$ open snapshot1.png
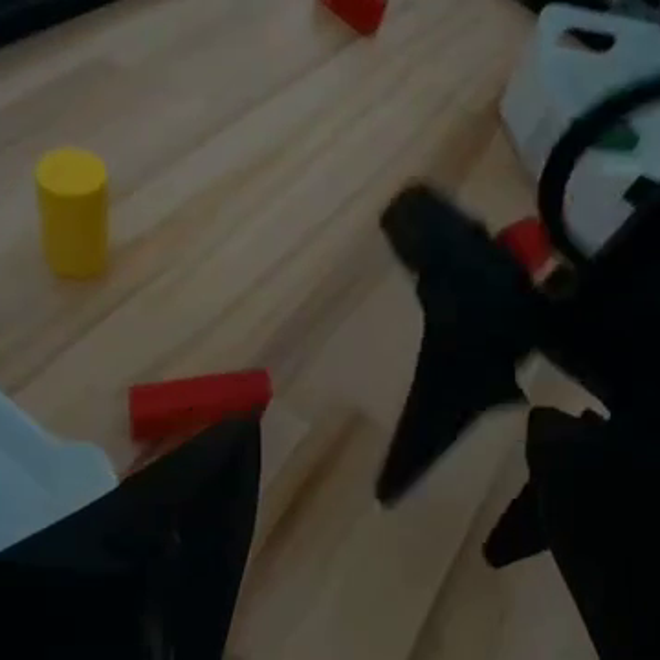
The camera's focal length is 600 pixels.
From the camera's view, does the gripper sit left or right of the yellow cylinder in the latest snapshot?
right
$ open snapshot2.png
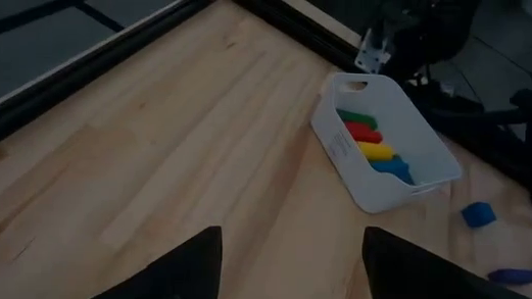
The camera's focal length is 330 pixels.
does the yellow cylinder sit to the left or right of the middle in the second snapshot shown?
right
